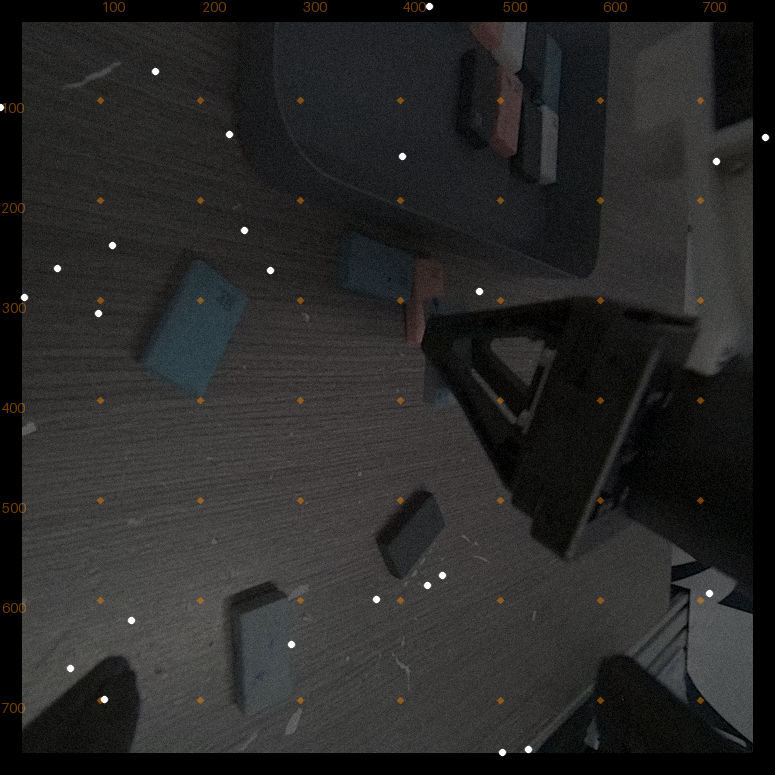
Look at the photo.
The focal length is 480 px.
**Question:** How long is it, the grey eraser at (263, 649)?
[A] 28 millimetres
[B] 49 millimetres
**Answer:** [B] 49 millimetres

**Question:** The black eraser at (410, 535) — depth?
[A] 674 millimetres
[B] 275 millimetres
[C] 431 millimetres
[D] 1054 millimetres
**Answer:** [B] 275 millimetres

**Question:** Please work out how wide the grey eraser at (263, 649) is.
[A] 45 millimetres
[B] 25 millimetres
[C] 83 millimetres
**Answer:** [B] 25 millimetres

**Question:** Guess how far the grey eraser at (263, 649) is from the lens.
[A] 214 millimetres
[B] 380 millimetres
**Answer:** [A] 214 millimetres

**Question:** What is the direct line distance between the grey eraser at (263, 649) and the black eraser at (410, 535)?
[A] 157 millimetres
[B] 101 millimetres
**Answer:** [B] 101 millimetres

